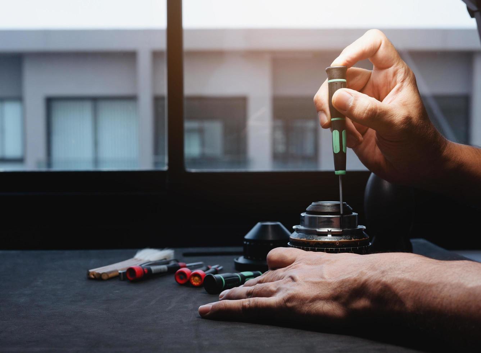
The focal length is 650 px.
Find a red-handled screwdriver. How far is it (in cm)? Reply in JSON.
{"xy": [156, 269], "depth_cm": 100.4}
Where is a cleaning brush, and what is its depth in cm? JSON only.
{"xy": [129, 263], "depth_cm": 106.1}
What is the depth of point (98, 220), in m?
1.410
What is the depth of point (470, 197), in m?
1.033
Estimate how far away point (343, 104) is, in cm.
86.9
